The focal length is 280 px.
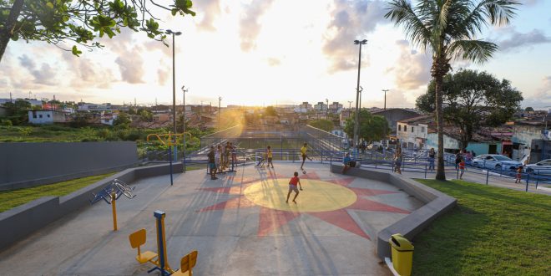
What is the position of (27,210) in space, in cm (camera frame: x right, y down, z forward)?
(-718, 210, 825)

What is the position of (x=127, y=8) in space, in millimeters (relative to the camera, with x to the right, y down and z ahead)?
(-2480, -2159, 4758)

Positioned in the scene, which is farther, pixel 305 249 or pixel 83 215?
pixel 83 215

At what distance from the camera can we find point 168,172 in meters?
17.0

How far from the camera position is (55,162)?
16172 mm

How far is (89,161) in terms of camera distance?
1864 cm

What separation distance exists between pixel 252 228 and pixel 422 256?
4726 millimetres

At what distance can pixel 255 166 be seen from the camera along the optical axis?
19672 mm

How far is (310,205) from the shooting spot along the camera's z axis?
37.1ft

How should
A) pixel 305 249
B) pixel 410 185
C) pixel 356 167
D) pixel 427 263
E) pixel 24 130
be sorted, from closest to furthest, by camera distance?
1. pixel 427 263
2. pixel 305 249
3. pixel 410 185
4. pixel 356 167
5. pixel 24 130

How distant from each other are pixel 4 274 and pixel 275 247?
6.15 meters

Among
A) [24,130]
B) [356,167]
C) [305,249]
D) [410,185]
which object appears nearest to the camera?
[305,249]

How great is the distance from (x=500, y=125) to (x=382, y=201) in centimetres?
2828

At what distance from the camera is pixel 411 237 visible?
7289 millimetres

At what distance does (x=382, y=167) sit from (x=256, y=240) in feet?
60.9

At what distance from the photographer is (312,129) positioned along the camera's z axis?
126ft

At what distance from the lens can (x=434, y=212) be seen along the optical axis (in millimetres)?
8711

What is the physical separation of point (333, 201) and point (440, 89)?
333 inches

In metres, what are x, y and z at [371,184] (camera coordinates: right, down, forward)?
(5.04, 2.44, 14.99)

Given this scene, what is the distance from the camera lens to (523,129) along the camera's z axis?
3369cm

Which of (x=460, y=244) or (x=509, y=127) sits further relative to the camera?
(x=509, y=127)

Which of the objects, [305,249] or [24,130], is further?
[24,130]

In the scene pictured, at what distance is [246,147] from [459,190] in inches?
1087
